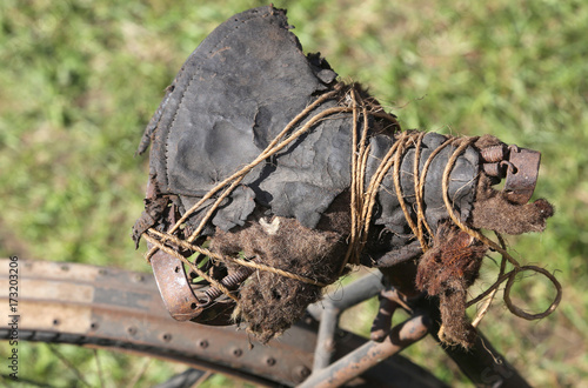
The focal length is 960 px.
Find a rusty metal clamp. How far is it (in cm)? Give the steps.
Position in the image: (185, 294)
Opposite edges: (149, 247), (225, 325)
Apparent size = sqrt((225 - 149)^2 + (325 - 247)^2) = 109 px
True size: about 7.2 cm
Depth = focal length * true size / apparent size = 960 * 7.2 / 109 = 63.4 cm
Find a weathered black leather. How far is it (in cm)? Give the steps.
Position in the image: (255, 113)
Opposite edges: (166, 94), (469, 205)
Apparent size = sqrt((469 - 166)^2 + (205 - 94)^2) = 323 px
True size: about 21.2 cm
Depth = focal length * true size / apparent size = 960 * 21.2 / 323 = 63.0 cm
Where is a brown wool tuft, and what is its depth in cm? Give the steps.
Position in the image: (288, 255)
Opposite edges: (240, 319), (343, 195)
Apparent size = sqrt((343 - 240)^2 + (319 - 195)^2) = 161 px
True size: about 10.5 cm
Depth = focal length * true size / apparent size = 960 * 10.5 / 161 = 62.6 cm
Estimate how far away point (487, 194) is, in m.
0.608
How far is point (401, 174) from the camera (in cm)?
61.7
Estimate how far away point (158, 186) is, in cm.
64.4
